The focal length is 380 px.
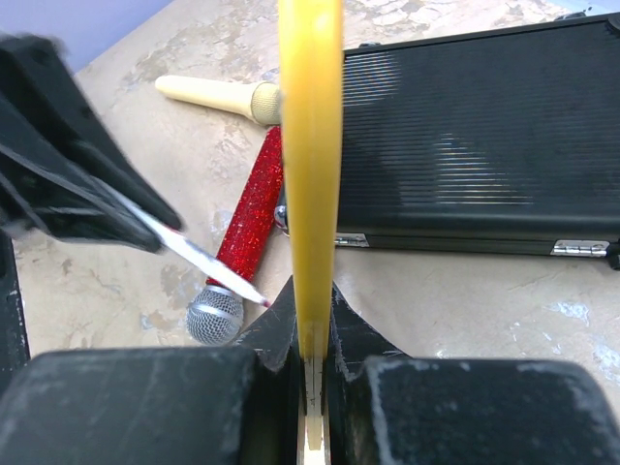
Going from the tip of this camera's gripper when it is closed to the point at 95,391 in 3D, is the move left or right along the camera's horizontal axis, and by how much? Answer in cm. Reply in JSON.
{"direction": "left", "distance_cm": 1.7}

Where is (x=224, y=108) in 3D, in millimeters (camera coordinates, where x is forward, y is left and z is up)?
(477, 117, 163)

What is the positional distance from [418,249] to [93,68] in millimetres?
674

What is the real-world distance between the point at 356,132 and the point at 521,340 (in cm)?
21.4

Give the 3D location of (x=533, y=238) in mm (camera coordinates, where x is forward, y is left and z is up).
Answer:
(269, -153, 0)

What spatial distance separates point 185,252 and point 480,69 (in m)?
0.288

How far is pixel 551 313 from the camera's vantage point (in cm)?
28.3

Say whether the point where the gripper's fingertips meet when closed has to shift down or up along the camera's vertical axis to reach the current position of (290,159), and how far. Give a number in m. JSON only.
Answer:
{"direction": "up", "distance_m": 0.030}

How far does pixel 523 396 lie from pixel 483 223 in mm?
261

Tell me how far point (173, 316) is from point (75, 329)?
130 mm

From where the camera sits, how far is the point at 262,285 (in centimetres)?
37.0

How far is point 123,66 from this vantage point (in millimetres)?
641

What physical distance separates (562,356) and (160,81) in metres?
0.570

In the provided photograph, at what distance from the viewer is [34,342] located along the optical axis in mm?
430

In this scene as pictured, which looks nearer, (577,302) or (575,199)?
(575,199)

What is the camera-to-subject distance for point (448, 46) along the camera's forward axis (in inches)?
13.77

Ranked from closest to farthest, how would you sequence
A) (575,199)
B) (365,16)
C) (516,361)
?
(516,361) < (575,199) < (365,16)

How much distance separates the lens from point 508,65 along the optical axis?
32.0 centimetres

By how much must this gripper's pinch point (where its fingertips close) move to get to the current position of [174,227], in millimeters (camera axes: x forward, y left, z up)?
(69, 81, 24)

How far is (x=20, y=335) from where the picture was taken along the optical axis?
43.9 centimetres

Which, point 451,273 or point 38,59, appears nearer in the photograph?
point 38,59

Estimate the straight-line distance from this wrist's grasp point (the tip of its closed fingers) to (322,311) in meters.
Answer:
0.070

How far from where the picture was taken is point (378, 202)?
29.8 cm

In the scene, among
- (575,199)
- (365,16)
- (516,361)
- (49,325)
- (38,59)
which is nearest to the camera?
(516,361)

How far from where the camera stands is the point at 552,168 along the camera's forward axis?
0.268m

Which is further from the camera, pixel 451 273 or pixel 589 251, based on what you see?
pixel 451 273

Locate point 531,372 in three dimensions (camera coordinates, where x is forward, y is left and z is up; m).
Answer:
(0.033, -0.018, -0.012)
